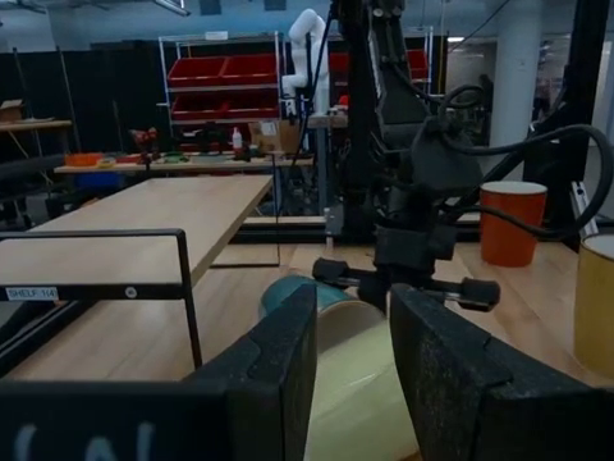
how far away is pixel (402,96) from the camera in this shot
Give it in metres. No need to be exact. 0.47 m.
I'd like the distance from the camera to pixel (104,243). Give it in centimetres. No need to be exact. 35 cm.
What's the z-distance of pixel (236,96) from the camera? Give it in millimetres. 4499 mm.
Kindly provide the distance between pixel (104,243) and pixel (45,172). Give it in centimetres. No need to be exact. 364 cm.
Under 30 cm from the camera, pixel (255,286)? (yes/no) No.
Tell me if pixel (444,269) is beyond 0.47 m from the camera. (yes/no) Yes.
